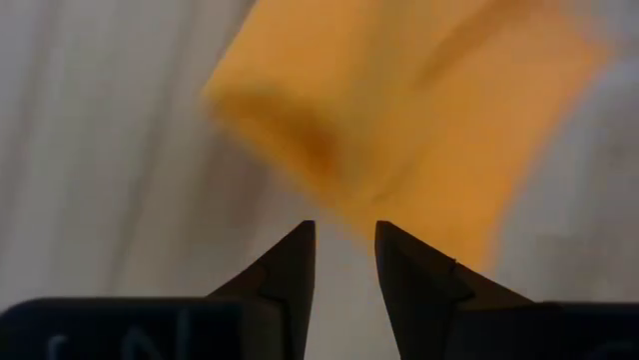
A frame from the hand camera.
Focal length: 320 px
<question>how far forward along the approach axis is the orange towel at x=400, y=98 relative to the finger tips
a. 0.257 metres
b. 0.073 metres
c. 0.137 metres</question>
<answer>b.</answer>
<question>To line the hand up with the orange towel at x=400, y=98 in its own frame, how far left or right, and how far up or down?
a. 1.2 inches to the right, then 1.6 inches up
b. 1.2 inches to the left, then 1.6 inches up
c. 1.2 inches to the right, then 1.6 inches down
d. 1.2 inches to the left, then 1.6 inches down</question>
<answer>a.</answer>
